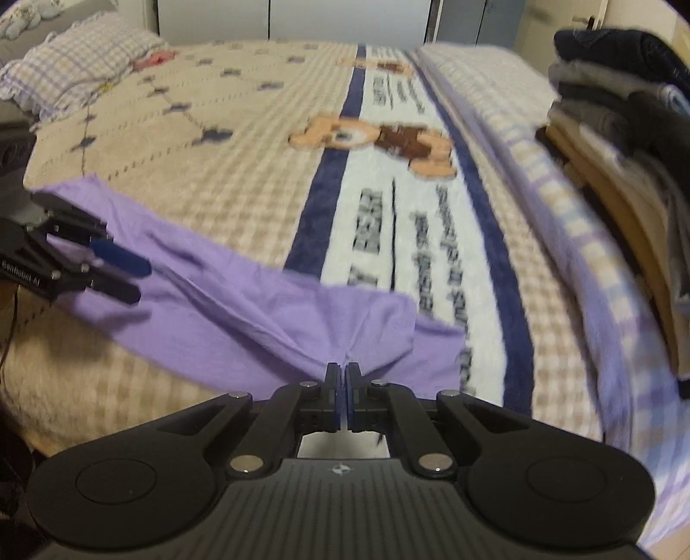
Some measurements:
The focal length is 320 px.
does the bear-print blanket at (242, 141) sit closer to the lens than the surface at (521, 247) does
(yes/no)
no
does the surface at (83, 224) sit closer to the lens than the surface at (538, 260) does
(yes/no)
yes
does the surface at (499, 101) sit closer to the lens than the surface at (341, 197) does
(yes/no)
no
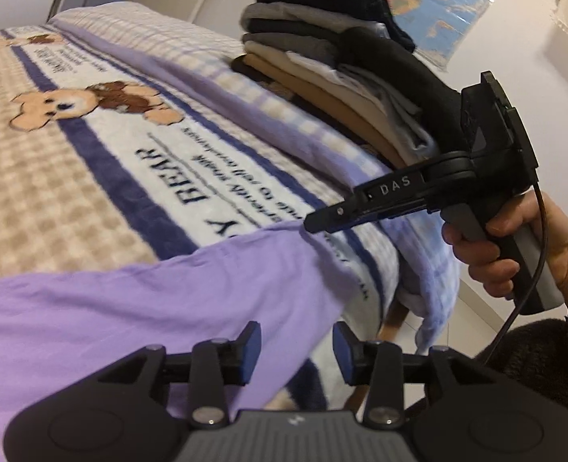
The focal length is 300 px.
does the purple garment at (146, 307) sit closer to the lens than the lilac checked blanket at (282, 109) does
(yes/no)
yes
does the surface at (542, 282) sit closer to the lens than the bear-print blanket at (58, 166) does
(yes/no)
yes
does the surface at (146, 338) sit closer to the lens than the surface at (62, 233) does
(yes/no)
yes
